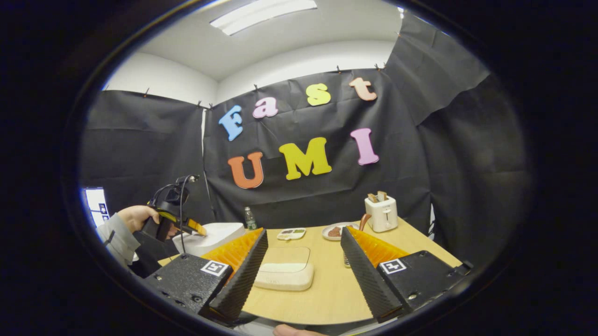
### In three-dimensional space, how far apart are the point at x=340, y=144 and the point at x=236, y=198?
37.4 in

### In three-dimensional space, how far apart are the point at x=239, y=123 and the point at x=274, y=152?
18.0 in

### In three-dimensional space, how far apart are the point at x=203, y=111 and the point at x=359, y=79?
60.9 in

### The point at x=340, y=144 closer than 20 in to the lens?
no

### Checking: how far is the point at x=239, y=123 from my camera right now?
46.3 in

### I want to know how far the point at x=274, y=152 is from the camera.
44.5 in

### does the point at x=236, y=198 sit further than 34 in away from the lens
yes

